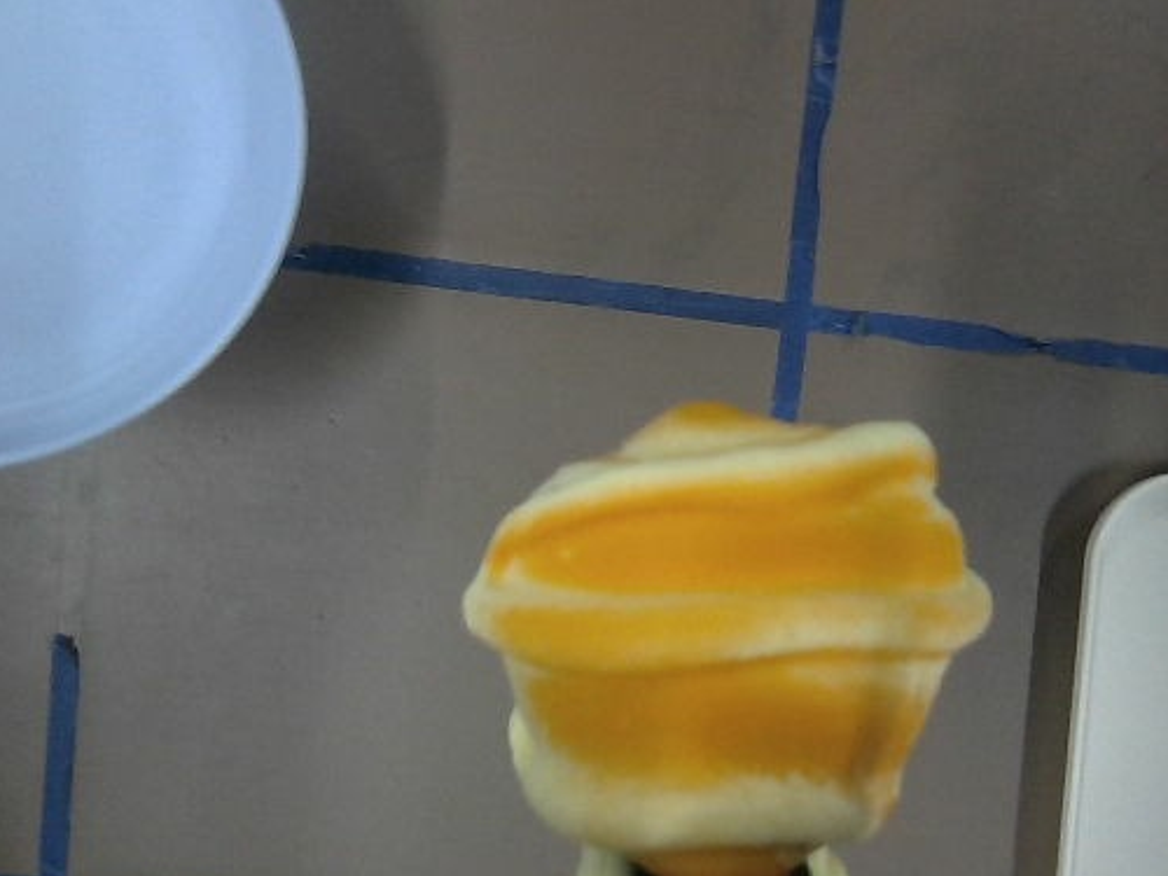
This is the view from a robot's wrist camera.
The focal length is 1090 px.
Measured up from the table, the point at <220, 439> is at 0.0 inches.
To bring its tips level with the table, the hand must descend 9.4 inches.
